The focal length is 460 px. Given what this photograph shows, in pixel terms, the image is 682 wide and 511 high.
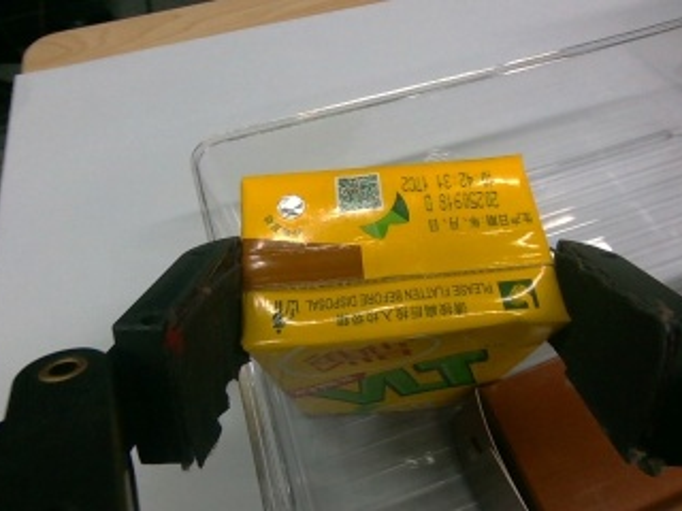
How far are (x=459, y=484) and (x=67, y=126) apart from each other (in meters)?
0.292

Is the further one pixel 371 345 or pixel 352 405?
pixel 352 405

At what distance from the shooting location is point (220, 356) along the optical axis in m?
0.079

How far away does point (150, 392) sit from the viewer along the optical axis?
0.219ft

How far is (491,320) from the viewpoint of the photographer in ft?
0.272

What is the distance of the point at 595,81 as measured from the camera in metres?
0.280

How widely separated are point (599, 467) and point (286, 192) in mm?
109

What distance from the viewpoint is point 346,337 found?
8.3 centimetres

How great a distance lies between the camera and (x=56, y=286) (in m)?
0.228

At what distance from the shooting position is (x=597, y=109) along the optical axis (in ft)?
0.877

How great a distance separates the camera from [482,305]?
0.084m

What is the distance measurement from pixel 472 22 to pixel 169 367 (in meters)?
0.328

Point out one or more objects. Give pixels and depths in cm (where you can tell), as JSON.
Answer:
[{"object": "yellow drink carton", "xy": [397, 256], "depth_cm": 8.8}, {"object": "clear plastic tray", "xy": [646, 182]}]

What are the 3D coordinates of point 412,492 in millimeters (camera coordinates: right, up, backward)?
(27, -90, -173)

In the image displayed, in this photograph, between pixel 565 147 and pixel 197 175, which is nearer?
pixel 197 175

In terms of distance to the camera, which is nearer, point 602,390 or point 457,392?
point 602,390

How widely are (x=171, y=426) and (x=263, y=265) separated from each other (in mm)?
33

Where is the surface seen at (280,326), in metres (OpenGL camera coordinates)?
(-0.011, -0.013, -0.085)
